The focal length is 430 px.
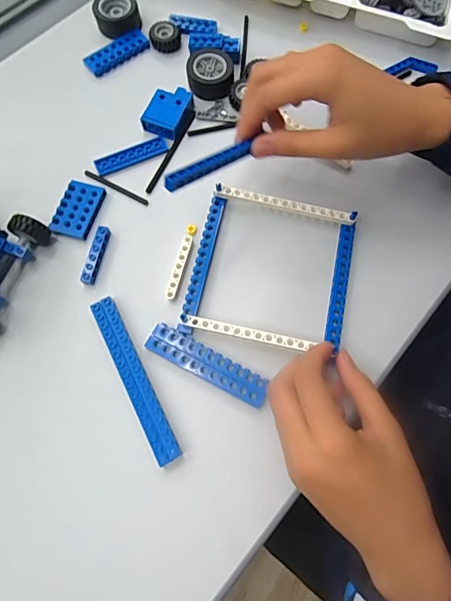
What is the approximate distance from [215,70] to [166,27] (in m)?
0.074

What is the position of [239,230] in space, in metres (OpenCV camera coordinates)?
(0.014, -0.061, 0.358)

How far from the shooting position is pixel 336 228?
349mm

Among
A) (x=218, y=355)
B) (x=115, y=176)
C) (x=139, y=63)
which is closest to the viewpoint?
(x=218, y=355)

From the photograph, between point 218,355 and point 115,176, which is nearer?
point 218,355

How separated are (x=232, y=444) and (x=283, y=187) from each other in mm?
218

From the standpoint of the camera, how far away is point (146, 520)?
312 mm

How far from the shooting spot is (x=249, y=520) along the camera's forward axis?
0.295 m

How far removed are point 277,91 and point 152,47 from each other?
0.664 ft

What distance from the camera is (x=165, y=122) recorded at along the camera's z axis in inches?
14.76

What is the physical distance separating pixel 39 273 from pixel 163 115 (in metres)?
0.169

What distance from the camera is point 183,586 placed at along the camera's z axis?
292mm

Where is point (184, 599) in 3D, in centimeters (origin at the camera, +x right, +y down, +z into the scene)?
(-2.2, 18.6, 28.9)

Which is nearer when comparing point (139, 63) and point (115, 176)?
point (115, 176)

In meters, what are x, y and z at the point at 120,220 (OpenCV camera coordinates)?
(-0.084, -0.070, 0.367)

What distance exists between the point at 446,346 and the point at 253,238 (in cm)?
23.2

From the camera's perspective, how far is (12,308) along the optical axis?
348mm

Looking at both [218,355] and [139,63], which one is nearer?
[218,355]

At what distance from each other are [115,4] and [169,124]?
14.9cm

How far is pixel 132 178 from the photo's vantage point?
14.74 inches

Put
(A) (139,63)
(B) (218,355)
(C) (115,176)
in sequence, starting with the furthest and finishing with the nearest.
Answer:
(A) (139,63) → (C) (115,176) → (B) (218,355)

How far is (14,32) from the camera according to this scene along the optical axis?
0.443 m

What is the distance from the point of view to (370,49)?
0.417m
